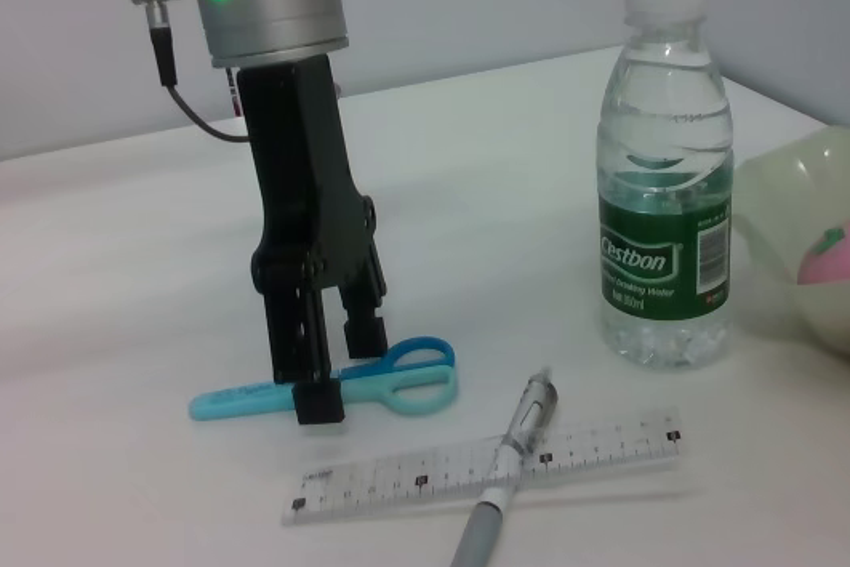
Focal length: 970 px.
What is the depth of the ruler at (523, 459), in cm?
38.3
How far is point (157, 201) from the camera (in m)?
0.67
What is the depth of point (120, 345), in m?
0.51
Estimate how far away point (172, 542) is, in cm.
37.5
